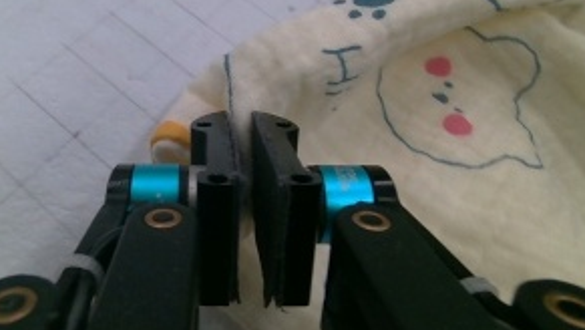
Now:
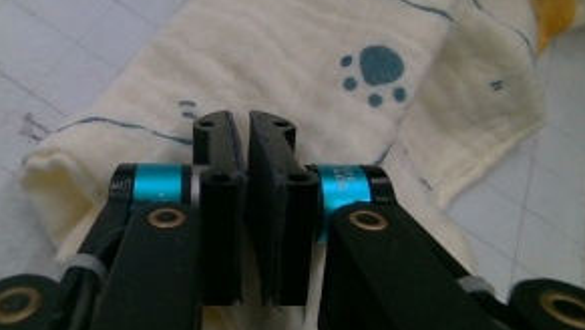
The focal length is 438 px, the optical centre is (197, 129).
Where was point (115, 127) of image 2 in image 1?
hidden
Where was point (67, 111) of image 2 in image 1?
hidden
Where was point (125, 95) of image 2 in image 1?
hidden
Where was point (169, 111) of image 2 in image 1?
hidden
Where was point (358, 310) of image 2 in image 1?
on the gripper
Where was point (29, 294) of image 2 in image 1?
on the gripper
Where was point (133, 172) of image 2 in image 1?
on the gripper
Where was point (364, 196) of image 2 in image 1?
on the gripper
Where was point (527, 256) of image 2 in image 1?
out of view
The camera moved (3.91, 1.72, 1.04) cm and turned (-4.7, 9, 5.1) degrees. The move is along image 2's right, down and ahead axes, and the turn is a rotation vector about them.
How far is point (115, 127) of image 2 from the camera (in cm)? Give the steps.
Same point in image 1: hidden, so can't triangulate
Depth by eye ≈ 9.9 cm
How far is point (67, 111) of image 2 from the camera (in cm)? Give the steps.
Same point in image 1: hidden, so can't triangulate
Depth by eye ≈ 11.8 cm
